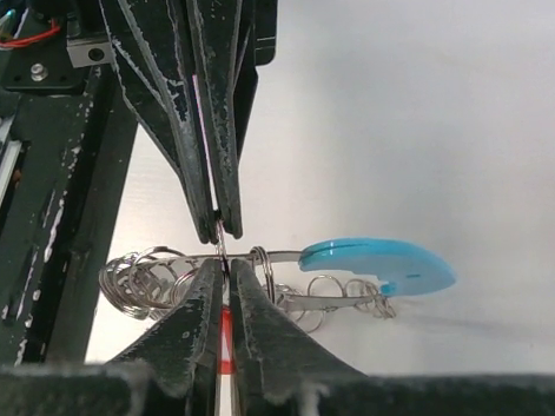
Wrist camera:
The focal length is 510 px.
What's the distance to the point at <462, 222> from the camera position in cm? -> 33 cm.
which is deeper the point at <108, 18> or the point at <257, 156> -> The point at <257, 156>.
Need to know the nearer one: the point at <491, 231> or the point at <33, 70>. -> The point at <491, 231>.
Not the pixel distance, the real one: how far is the point at <257, 156> from the point at <108, 18> in cm? -> 20 cm.
Say the depth of the point at <385, 357>. Measure in cm. -> 29 cm.
At what distance from the camera does the point at <344, 152> appear in cm? -> 36 cm.
